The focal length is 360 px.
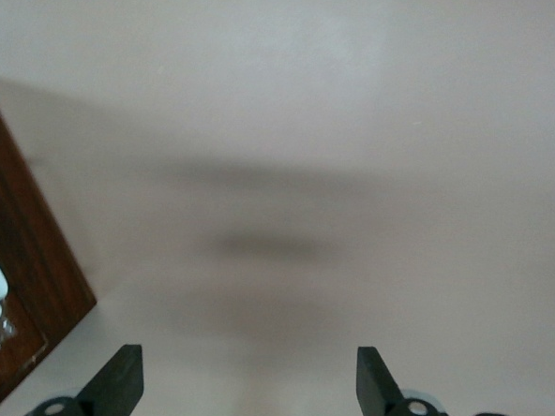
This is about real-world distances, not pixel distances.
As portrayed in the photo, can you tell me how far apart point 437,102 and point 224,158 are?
0.28 meters

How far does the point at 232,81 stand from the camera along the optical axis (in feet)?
1.51

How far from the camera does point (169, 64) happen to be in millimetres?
458

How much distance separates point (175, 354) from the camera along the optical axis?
0.60 metres

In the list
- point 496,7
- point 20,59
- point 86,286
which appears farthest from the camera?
point 86,286

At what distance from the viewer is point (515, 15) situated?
430 mm

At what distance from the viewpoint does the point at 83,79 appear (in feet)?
1.53

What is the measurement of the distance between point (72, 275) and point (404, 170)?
505 mm

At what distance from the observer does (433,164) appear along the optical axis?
1.601ft

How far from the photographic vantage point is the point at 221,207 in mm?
517

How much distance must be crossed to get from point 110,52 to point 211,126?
0.15 m

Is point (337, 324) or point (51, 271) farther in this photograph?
point (337, 324)

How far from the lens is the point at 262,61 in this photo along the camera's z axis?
45.4 centimetres

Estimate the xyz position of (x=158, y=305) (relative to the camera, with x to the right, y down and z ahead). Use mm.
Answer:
(-189, 156, 572)

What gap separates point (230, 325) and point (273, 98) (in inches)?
13.98

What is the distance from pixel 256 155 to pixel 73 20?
10.85 inches

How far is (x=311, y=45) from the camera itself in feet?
1.46

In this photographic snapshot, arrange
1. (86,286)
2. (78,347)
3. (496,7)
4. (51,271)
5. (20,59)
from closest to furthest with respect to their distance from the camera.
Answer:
(496,7) < (20,59) < (51,271) < (86,286) < (78,347)

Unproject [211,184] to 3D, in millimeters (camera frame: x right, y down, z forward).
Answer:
(-92, -33, 506)

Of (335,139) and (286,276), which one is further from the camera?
(286,276)

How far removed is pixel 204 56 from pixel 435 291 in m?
0.47

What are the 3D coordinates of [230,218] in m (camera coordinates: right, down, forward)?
(-0.068, 0.016, 0.521)
